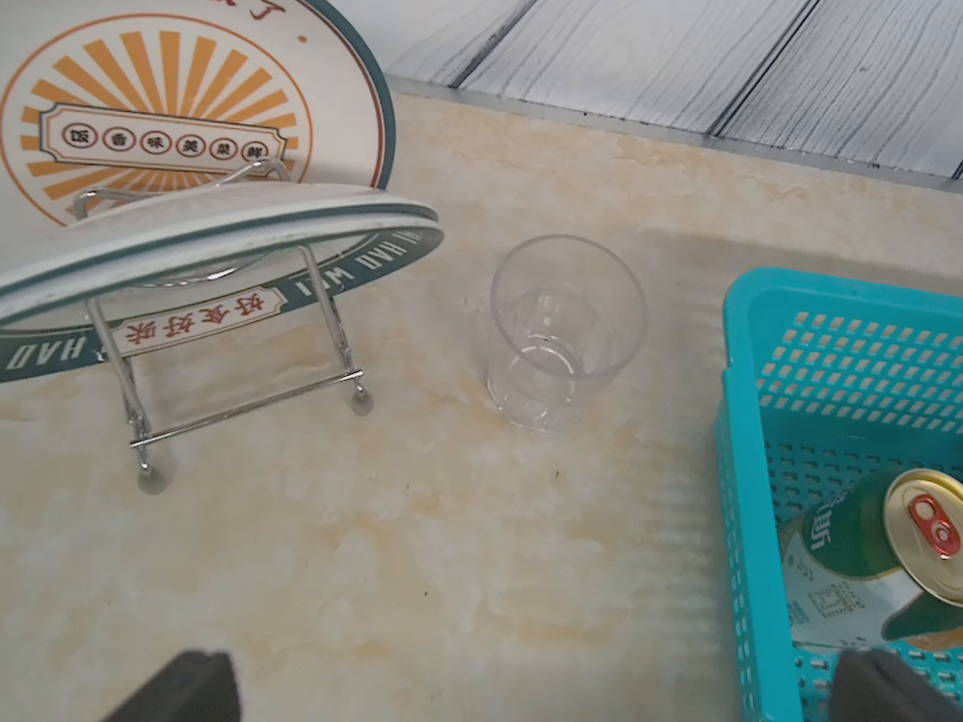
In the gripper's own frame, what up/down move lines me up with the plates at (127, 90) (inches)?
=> 1.5 in up
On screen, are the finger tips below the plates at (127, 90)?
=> Yes
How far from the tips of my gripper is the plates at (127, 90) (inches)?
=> Approximately 10.5 in
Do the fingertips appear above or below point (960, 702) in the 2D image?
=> Above
